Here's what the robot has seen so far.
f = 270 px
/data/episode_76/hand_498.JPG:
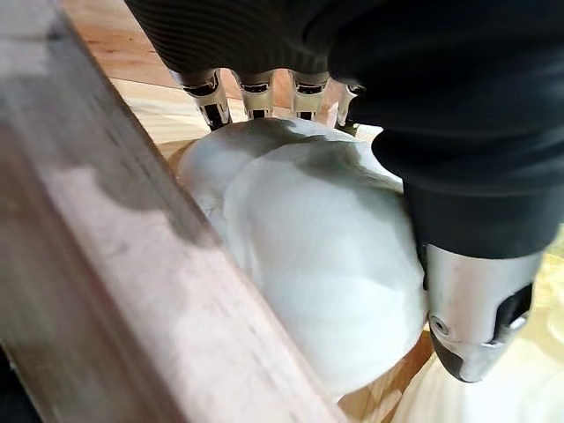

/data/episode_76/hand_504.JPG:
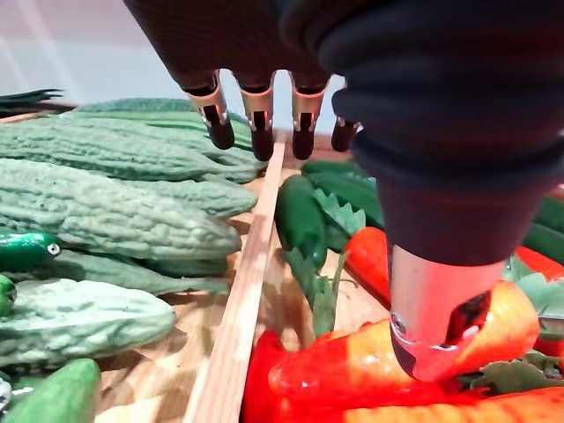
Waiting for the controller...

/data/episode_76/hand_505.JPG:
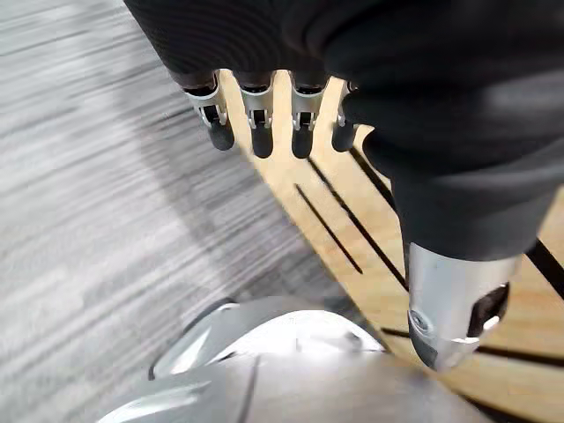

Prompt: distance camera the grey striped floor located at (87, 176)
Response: 64.0 cm.

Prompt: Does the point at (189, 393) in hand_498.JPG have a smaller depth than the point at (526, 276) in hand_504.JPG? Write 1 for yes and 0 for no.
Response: 1

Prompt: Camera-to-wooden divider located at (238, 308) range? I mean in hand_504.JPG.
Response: 14.0 cm.

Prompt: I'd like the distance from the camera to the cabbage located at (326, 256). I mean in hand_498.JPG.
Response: 5.9 cm.

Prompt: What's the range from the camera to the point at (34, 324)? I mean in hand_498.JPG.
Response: 5.1 cm.

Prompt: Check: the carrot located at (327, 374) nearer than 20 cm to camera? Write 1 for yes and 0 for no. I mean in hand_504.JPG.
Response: 1

